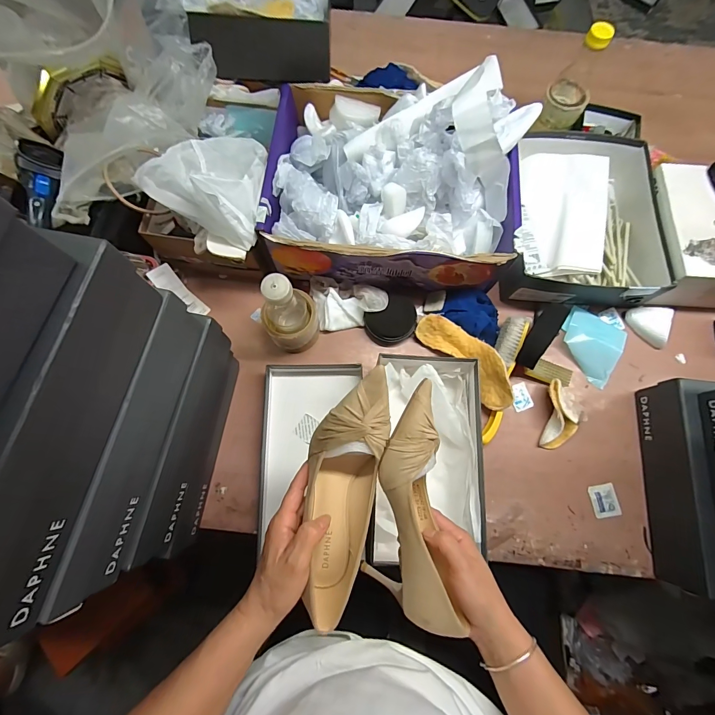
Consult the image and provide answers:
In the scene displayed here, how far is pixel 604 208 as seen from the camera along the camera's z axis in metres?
0.662

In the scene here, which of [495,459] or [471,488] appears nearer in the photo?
[471,488]

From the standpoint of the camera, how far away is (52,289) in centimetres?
25.1

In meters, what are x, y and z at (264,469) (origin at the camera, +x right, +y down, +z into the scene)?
(-0.147, 0.177, 0.560)

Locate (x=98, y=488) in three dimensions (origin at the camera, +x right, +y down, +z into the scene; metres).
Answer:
(-0.232, 0.117, 0.317)

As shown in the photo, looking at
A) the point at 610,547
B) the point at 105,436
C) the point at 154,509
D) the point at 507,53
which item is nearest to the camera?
the point at 105,436

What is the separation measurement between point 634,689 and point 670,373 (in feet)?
2.206

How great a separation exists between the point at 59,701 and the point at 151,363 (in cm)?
111.2

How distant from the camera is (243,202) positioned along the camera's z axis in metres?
0.516

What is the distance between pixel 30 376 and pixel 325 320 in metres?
0.433

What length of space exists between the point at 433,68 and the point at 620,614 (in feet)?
4.191

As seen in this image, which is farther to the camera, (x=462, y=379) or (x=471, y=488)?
(x=462, y=379)

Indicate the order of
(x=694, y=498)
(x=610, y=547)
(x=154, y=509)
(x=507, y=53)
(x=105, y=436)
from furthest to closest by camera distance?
(x=507, y=53) > (x=610, y=547) > (x=694, y=498) > (x=154, y=509) > (x=105, y=436)

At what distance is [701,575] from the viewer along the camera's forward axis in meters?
0.474

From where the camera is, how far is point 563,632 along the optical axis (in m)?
0.753

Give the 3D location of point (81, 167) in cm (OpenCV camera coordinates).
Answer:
(-41.4, -28.4, 52.9)

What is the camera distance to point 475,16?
175.9 cm

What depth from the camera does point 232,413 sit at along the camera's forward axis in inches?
24.06

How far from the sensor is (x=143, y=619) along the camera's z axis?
1.012 metres

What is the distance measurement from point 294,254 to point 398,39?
0.688 metres

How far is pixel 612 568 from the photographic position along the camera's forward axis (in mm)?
547

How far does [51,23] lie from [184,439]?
2.265 feet

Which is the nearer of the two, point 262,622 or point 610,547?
point 262,622
